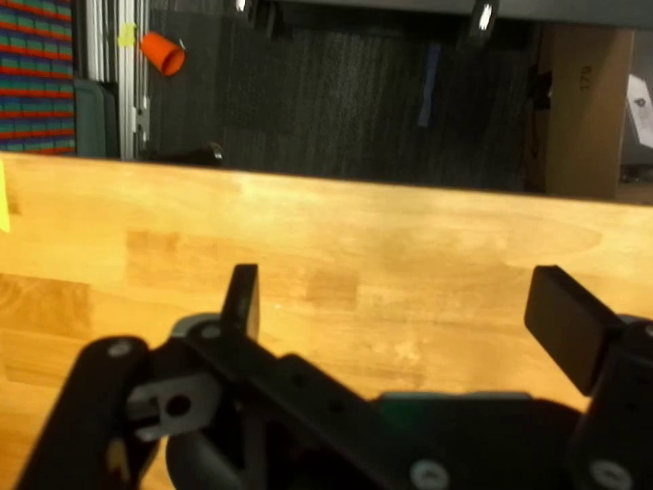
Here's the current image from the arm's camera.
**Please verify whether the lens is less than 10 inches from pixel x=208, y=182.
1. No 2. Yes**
1

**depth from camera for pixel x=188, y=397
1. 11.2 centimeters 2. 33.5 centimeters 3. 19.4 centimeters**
1

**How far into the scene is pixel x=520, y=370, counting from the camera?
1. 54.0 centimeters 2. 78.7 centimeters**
1

